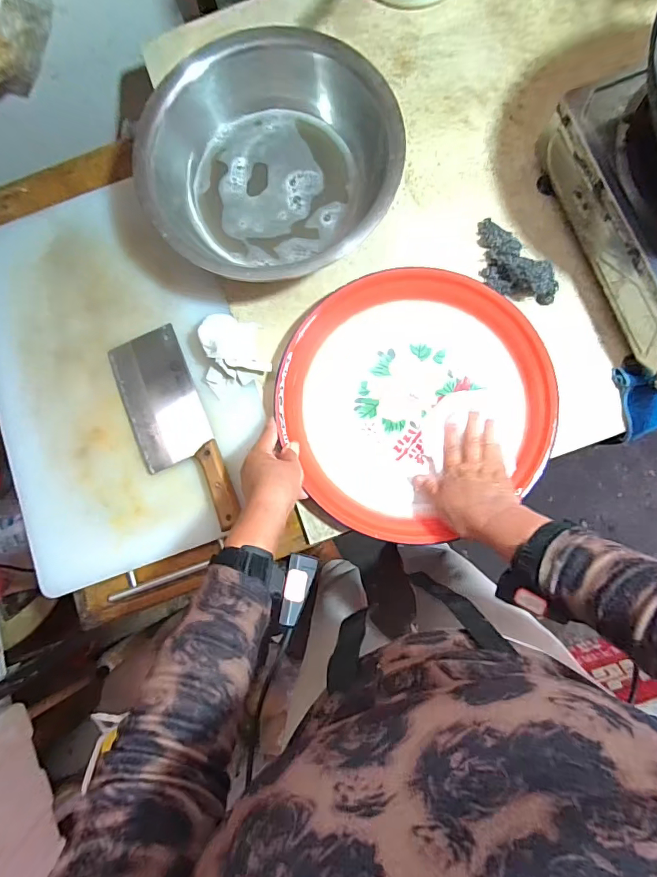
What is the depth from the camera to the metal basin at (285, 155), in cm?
58.1
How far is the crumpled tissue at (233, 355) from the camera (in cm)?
59.1
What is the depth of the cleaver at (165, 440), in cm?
59.7
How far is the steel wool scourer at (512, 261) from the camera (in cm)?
59.1
